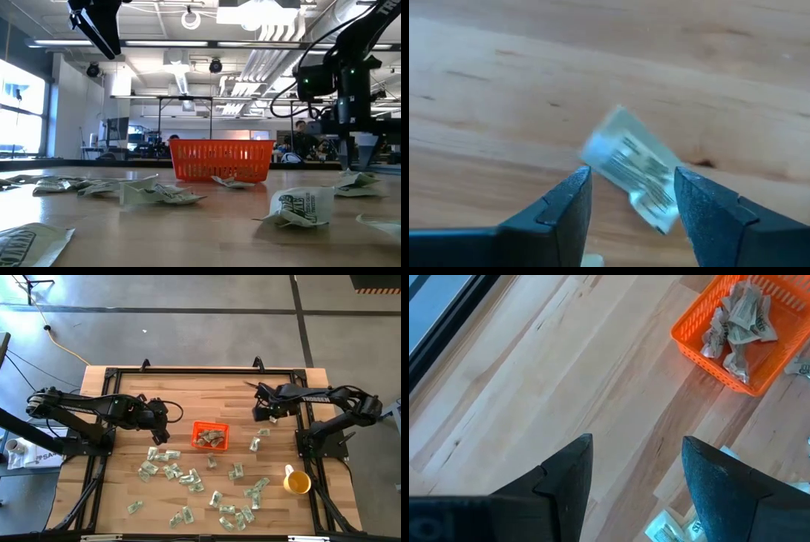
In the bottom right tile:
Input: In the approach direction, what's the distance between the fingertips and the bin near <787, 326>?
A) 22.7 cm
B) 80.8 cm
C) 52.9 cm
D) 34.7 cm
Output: A)
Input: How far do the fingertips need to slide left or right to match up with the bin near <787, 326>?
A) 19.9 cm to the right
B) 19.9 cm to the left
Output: A)
